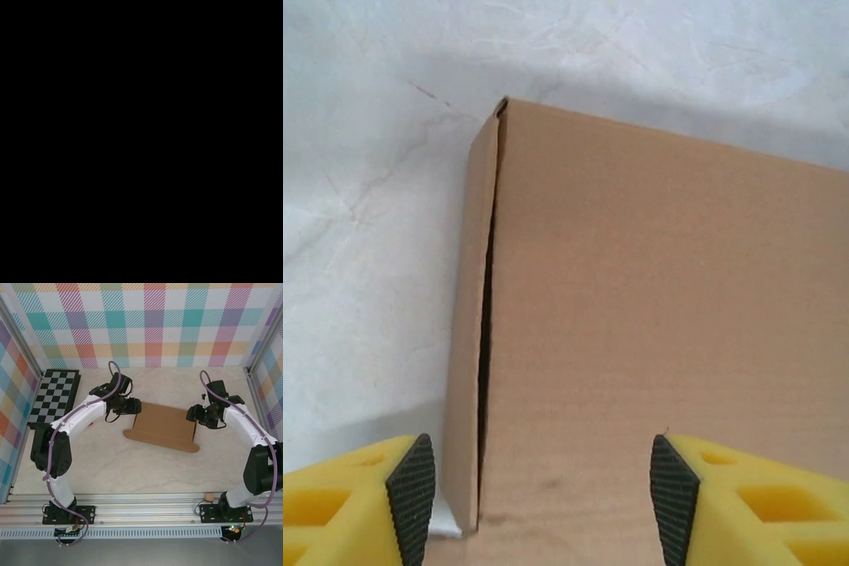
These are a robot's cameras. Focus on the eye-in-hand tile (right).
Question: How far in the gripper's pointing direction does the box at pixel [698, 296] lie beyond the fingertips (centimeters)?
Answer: 11.1 cm.

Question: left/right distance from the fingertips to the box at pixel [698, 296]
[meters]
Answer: Right 0.070 m.

